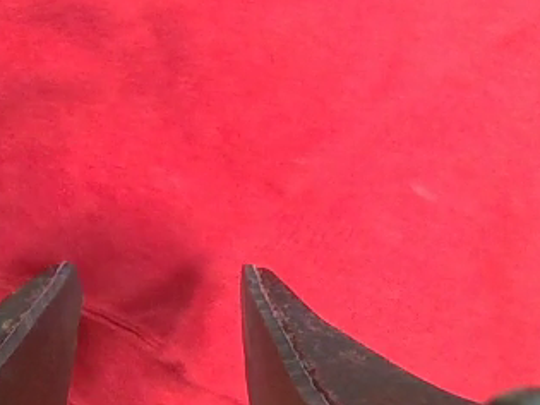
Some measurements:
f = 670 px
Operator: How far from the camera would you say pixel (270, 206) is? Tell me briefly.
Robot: Approximately 17.6 cm.
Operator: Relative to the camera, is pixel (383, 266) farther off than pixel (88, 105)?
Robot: Yes
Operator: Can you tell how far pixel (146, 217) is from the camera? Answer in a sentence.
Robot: Pixel (146, 217) sits about 16.5 cm away.
